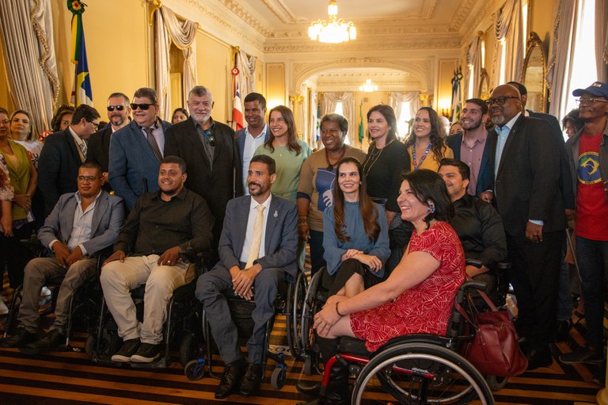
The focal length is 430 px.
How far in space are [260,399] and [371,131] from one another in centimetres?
189

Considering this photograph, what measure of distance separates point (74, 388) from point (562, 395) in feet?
9.07

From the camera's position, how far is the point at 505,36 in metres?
6.79

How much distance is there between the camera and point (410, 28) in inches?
435

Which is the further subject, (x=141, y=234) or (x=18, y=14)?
(x=18, y=14)

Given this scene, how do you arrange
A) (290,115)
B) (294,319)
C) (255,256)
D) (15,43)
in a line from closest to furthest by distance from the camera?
(294,319) → (255,256) → (290,115) → (15,43)

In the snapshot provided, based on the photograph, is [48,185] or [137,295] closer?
[137,295]

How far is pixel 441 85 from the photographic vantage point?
37.5 ft

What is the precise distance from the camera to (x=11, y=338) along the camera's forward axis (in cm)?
280

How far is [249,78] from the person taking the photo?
1088cm

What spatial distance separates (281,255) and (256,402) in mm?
853

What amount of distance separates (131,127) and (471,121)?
2578 millimetres

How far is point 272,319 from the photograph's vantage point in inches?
99.9

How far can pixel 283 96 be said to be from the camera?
12.3m

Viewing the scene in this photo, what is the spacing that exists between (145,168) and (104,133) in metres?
0.57

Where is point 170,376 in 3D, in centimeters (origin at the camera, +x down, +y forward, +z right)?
(106, 262, -82)

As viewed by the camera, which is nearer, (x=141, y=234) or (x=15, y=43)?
(x=141, y=234)

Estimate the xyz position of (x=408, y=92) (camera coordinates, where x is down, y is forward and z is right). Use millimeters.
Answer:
(-4689, 18281, 4436)

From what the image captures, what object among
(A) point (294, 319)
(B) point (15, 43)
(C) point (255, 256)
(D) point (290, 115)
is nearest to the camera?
(A) point (294, 319)

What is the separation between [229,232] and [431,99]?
10144mm

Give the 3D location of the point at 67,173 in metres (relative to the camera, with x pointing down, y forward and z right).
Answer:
(-0.25, 3.59, -1.98)

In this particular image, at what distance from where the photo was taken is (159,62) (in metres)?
6.88

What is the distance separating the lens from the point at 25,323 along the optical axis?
283 centimetres
